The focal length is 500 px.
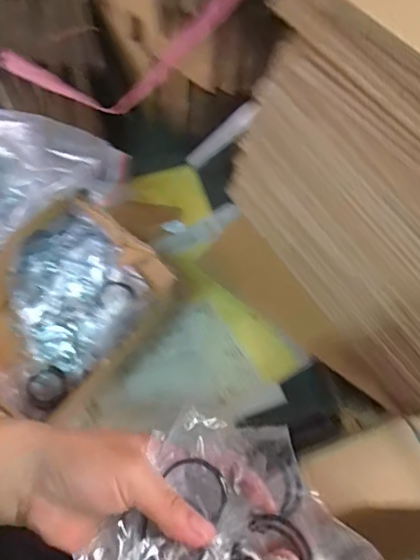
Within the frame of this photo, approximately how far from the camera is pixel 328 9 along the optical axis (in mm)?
330

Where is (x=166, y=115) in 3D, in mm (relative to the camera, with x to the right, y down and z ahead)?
(-59, -221, 680)

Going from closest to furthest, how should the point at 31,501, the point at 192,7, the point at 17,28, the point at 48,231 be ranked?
the point at 31,501 → the point at 192,7 → the point at 48,231 → the point at 17,28

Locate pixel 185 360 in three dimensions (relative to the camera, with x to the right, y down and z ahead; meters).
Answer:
(-0.028, 0.089, 0.556)

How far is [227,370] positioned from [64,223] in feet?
0.78

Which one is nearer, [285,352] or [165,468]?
[165,468]

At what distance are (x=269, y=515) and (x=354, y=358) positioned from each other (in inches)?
11.73

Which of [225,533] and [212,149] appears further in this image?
[212,149]

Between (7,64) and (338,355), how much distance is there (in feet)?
1.57

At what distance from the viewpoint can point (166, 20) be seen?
459 millimetres

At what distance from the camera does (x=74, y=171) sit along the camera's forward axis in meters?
0.47

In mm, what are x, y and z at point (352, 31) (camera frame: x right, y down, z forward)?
(89, -156, 329)

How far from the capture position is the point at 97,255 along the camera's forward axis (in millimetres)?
537

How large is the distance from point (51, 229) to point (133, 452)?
1.027 ft

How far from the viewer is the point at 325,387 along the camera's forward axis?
22.00 inches

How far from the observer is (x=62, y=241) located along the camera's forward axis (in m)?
0.54

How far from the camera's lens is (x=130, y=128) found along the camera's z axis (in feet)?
2.30

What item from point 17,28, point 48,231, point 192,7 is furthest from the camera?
point 17,28

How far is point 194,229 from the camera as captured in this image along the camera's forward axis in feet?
2.03

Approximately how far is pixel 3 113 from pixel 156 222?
0.21m

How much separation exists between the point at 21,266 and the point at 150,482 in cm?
32.6

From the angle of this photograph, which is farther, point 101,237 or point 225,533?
point 101,237

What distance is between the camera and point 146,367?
0.54 meters
